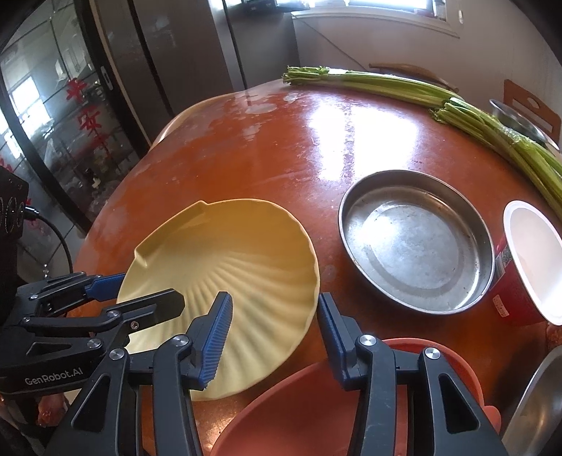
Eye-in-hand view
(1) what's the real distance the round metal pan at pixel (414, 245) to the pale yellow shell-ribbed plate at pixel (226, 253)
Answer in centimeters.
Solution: about 15.0 centimeters
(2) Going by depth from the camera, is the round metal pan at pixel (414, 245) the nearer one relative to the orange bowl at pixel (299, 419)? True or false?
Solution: false
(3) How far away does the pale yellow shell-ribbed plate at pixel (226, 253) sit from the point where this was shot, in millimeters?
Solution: about 167 millimeters
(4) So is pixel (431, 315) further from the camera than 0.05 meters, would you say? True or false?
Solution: true
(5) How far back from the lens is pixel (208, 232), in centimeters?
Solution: about 17.7 centimeters
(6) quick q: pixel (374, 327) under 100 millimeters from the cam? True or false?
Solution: false
